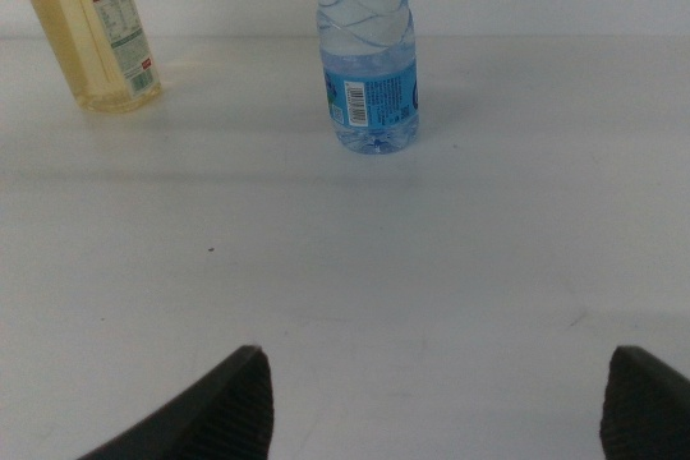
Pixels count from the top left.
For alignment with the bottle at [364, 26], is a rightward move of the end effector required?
No
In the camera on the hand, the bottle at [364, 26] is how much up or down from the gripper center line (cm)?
6.4cm up
